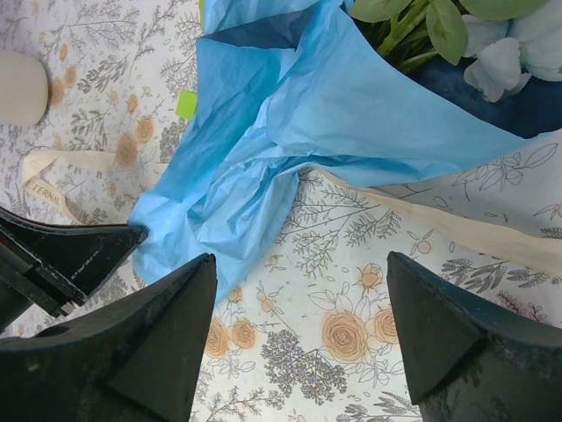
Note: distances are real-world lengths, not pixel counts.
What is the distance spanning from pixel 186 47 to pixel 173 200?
0.166 m

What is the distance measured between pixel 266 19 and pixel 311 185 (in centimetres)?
13.0

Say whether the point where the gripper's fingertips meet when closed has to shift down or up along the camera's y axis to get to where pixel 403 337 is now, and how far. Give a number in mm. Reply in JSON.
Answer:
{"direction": "down", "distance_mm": 21}

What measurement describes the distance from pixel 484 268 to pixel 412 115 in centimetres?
11.7

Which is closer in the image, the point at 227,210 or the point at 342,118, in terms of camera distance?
the point at 342,118

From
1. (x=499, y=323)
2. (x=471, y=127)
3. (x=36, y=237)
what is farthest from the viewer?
(x=36, y=237)

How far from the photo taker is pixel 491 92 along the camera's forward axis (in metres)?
0.192

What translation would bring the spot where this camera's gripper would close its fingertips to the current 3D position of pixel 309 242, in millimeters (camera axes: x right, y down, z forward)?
(16, 6, 167)

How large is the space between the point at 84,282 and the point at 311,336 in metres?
0.199

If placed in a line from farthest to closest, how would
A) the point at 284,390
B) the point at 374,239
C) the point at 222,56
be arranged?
the point at 284,390, the point at 374,239, the point at 222,56

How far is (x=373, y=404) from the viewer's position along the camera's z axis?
0.940ft

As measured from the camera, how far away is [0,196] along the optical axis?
0.655 meters

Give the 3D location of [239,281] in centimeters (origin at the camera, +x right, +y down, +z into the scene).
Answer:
(-3.4, 5.8, 31.4)

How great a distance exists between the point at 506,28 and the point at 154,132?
13.87 inches

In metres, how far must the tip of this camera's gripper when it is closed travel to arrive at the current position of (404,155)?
0.107

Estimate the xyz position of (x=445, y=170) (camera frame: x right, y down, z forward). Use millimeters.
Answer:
(103, -26, 233)

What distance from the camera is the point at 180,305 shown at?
0.352 feet

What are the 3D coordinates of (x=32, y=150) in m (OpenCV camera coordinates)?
(-0.369, -0.090, 0.585)

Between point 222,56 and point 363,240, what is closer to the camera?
point 222,56

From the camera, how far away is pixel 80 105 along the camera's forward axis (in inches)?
19.97

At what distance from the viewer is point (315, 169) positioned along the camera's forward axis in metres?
0.310

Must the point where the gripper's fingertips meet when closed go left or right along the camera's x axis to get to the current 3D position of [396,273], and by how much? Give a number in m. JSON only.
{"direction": "right", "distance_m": 0.033}

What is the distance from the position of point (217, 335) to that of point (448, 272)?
0.763 feet

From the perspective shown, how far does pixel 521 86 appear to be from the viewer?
193 millimetres

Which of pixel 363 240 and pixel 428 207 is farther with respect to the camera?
pixel 363 240

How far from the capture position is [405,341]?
120 millimetres

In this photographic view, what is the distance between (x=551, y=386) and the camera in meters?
0.049
